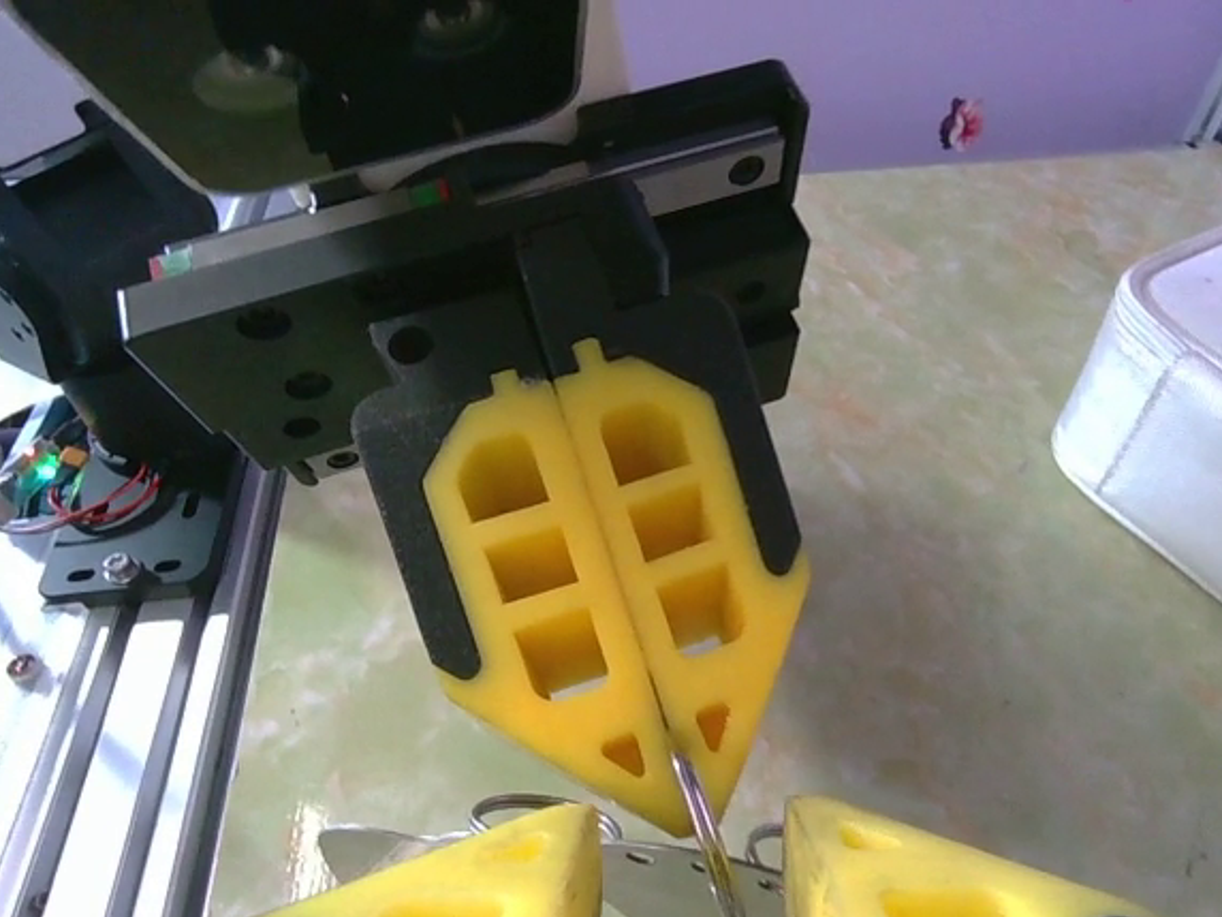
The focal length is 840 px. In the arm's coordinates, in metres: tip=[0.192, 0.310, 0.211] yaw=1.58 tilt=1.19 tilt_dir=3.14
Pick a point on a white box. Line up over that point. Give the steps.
White box: pixel (1205, 428)
Where the gripper would land: below the image
Offset right in the image ≈ 0.214 m
Offset up in the image ≈ 0.212 m
Image right, in the arm's axes = (cos(yaw), sin(yaw)) = (cos(1.58), sin(1.58)) = (-0.009, 1.000)
Image up, in the arm's axes = (-sin(yaw), cos(yaw)) = (-1.000, -0.009)
Move = offset right × image right + offset up × image up = 0.214 × (-0.009, 1.000) + 0.212 × (-1.000, -0.009) = (-0.214, 0.212) m
Goal = tip + move = (0.192, 0.310) + (-0.214, 0.212) = (-0.022, 0.522) m
Distance to move = √((-0.214)² + 0.212²) = 0.301 m
Lined up to begin with (within 0.02 m)? 0.301 ≥ 0.02, so no
